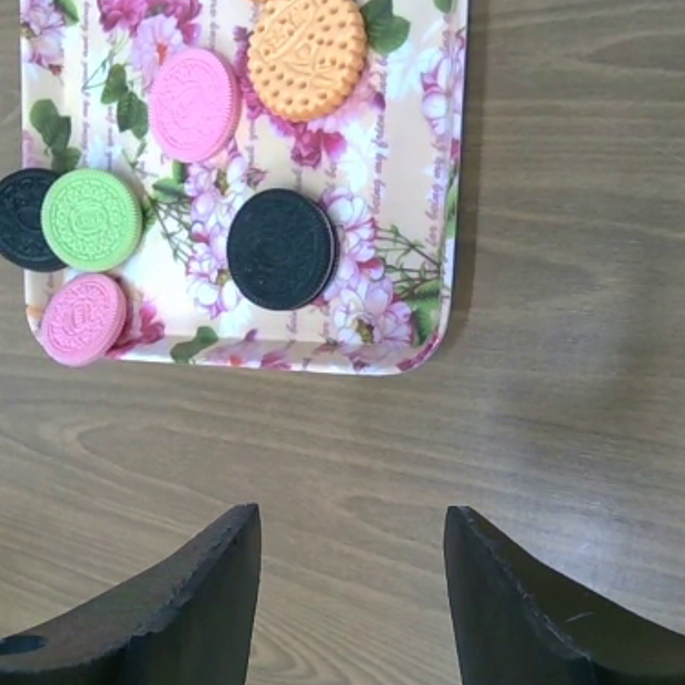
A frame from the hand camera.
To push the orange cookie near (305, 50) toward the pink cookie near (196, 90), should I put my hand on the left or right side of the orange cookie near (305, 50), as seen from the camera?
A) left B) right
B) right
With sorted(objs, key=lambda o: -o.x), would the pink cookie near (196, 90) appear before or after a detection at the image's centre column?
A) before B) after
B) after
